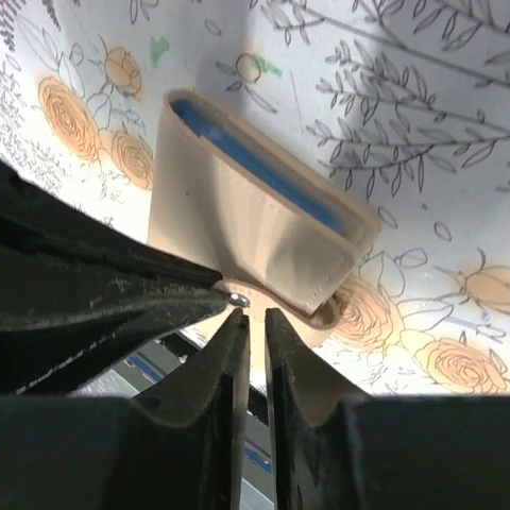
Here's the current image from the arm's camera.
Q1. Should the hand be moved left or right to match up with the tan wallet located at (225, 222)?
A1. left

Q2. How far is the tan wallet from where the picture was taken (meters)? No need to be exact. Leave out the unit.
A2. 0.15

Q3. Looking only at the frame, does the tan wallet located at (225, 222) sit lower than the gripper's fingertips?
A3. no

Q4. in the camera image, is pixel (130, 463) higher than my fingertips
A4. no

